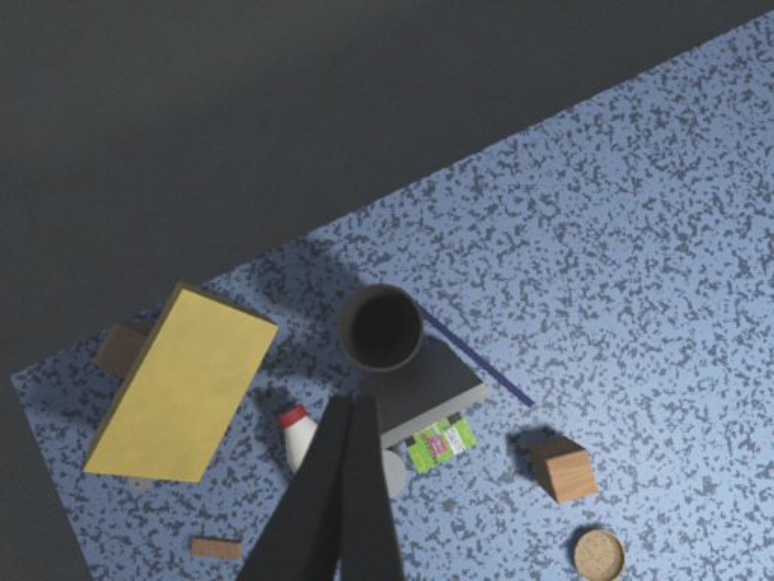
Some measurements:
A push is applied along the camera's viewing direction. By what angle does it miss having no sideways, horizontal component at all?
5 degrees
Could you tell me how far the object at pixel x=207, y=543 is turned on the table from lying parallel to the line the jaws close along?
7 degrees
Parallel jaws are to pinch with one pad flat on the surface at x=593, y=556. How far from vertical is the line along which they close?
0 degrees
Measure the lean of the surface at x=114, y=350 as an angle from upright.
90 degrees
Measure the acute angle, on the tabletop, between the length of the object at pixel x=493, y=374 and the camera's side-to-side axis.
40 degrees
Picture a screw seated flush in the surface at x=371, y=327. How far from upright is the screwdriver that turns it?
0 degrees
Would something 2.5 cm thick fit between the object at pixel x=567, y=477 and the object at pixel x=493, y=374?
Yes
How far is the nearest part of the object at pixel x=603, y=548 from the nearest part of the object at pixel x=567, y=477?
5.5 cm
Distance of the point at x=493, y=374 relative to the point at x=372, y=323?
14.8 cm
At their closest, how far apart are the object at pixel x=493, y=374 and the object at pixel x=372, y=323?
1.2 cm
